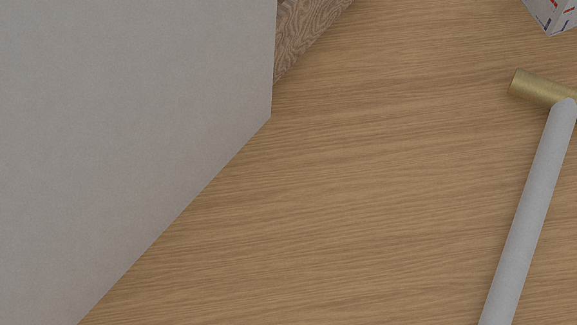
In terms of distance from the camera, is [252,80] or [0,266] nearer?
[0,266]

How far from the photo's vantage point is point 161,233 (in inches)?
27.64

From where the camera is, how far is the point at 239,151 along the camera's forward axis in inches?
29.35

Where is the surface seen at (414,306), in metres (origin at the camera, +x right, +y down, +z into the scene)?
(0.105, 0.120, 0.684)

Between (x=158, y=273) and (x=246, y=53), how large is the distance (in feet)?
0.658

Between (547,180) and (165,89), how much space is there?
0.358 metres

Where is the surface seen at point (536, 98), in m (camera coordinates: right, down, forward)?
(0.232, -0.060, 0.768)

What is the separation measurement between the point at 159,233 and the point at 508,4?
427mm

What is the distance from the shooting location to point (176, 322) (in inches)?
26.30

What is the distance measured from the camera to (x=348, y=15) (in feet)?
2.705

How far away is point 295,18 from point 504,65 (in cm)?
22.7

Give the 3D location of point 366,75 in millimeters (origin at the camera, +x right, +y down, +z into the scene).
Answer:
(75, -84, 791)

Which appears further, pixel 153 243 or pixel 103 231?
pixel 153 243

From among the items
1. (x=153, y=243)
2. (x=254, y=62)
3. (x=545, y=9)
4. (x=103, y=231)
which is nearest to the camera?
(x=103, y=231)

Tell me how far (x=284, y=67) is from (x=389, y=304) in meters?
0.239

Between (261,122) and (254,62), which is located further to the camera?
(261,122)

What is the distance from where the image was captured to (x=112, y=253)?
25.08 inches

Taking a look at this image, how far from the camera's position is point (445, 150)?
75.6cm

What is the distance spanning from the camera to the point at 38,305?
581 millimetres

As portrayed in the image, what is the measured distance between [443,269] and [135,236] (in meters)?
0.261

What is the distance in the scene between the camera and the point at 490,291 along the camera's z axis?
0.677 m

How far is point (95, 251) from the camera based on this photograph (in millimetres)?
608

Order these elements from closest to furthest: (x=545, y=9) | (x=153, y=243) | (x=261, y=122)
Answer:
(x=153, y=243) → (x=261, y=122) → (x=545, y=9)
